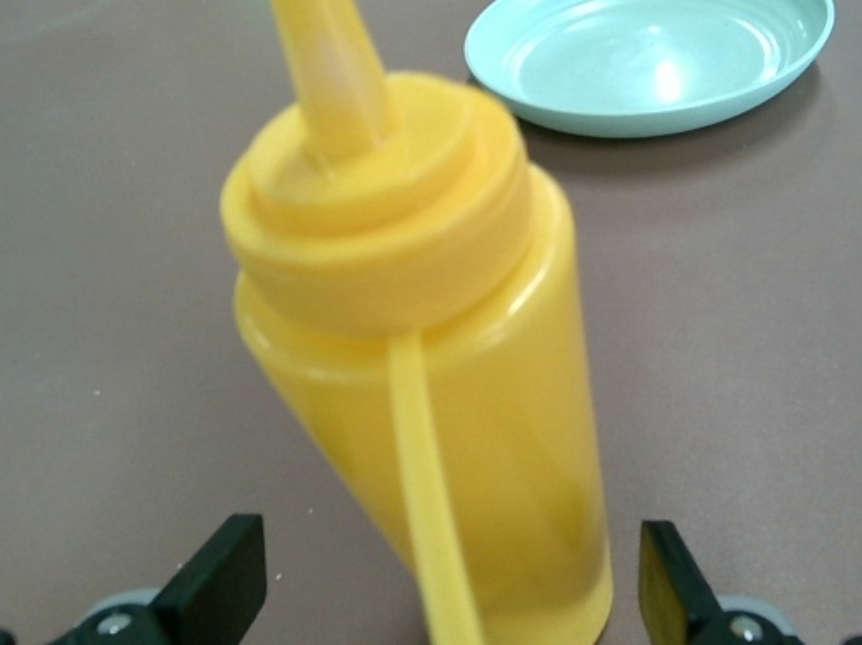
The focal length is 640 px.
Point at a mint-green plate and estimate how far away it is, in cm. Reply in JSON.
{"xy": [659, 40], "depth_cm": 37.7}
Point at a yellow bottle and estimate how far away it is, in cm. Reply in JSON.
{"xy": [387, 214], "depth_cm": 6.5}
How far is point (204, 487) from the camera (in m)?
0.225
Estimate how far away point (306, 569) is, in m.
0.198
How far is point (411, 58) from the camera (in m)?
0.427
